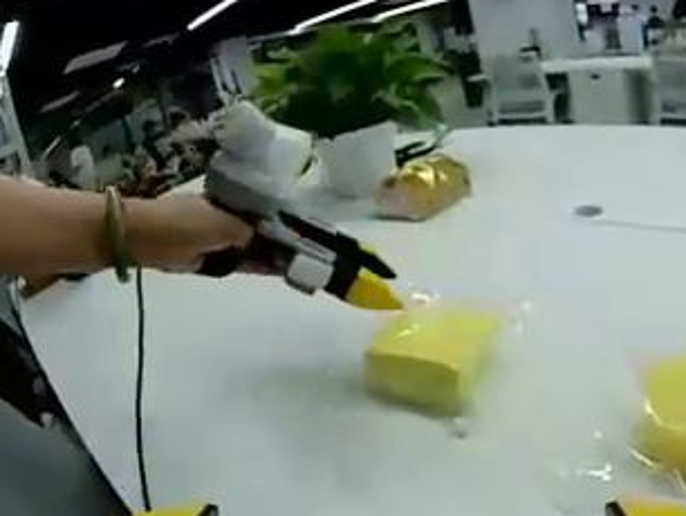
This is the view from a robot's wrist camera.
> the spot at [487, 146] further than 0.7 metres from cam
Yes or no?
yes
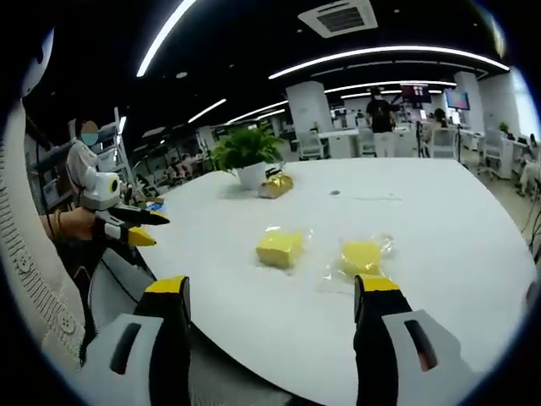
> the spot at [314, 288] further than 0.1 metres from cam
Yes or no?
yes
